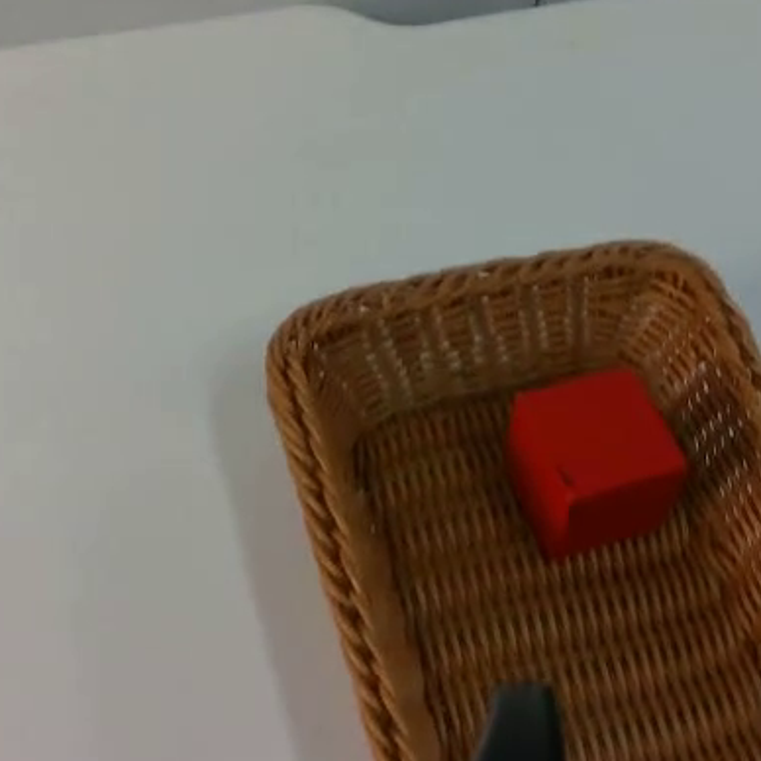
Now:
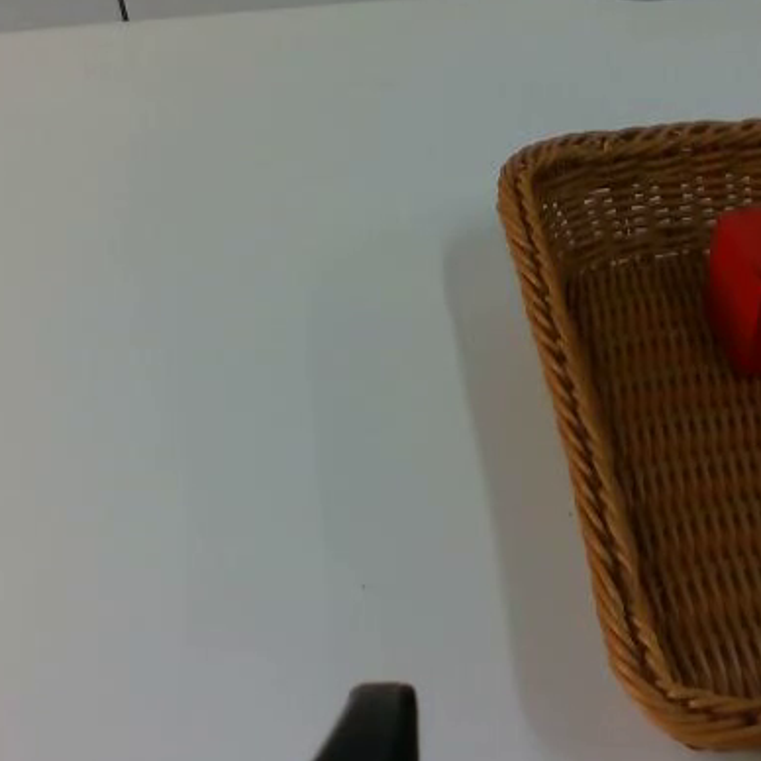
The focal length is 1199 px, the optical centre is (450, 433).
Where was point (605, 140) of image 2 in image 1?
[384, 294]
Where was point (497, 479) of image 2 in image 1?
[297, 712]
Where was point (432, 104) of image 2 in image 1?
[179, 188]
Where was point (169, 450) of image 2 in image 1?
out of view
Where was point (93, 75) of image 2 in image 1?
out of view
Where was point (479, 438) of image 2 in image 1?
[273, 658]
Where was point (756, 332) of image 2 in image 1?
[564, 529]
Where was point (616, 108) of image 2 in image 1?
[391, 183]
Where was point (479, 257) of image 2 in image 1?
[253, 405]
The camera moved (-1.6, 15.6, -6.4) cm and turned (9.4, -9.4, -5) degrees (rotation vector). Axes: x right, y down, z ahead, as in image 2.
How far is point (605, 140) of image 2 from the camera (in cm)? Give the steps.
Match in image 1: (384, 294)
Lens distortion: small
Corrected for the turn = (384, 294) rotated by (-9.4, 9.4, 5) degrees = (585, 495)
Shift in y = 495 - 140 = 355 px
Pixels from centre = 495 - 433 = 62 px
Depth = (focal length * move down - pixels from centre * move ahead) / shift = (1199 * 15.6 - 62 * (-6.4)) / 355 = (18704.4 - (-396.8)) / 355 = 19101.2 / 355 = 53.8 cm
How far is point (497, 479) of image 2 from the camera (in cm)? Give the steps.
Match in image 1: (297, 712)
Lens distortion: small
Corrected for the turn = (297, 712) rotated by (-9.4, 9.4, 5) degrees = (458, 919)
Shift in y = 919 - 479 = 440 px
Pixels from centre = 919 - 433 = 486 px
Depth = (focal length * move down - pixels from centre * move ahead) / shift = (1199 * 15.6 - 486 * (-6.4)) / 440 = (18704.4 - (-3110.4)) / 440 = 21814.8 / 440 = 49.6 cm
